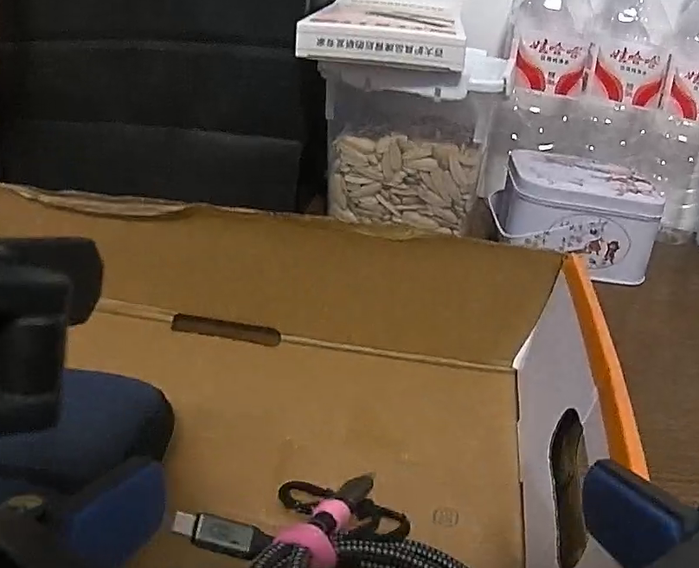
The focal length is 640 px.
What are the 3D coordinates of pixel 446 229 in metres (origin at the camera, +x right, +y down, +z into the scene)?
(0.064, -0.037, 0.424)

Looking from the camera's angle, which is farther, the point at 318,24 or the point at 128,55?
the point at 128,55

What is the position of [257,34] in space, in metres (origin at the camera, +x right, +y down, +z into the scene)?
(-0.061, -0.163, 0.395)

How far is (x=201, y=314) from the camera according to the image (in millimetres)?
333

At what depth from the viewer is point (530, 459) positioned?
0.826ft

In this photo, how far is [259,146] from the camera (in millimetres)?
430

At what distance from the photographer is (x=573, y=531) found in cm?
18.8

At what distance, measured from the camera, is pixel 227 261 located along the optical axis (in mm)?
313

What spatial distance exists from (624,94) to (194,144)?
12.45 inches

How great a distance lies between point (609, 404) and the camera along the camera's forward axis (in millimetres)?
193

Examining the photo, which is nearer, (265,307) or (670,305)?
(265,307)

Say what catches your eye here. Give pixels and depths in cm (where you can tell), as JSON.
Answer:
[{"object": "braided cable", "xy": [375, 562]}, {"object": "black carabiner", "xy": [387, 518], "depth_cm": 23.2}]

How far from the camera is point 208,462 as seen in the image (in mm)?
255

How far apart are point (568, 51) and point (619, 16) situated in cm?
5.3

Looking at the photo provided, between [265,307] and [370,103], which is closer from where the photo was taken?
[265,307]

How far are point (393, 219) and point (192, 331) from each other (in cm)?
16.4

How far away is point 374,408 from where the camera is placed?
0.948 ft

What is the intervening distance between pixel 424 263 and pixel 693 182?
0.301 metres
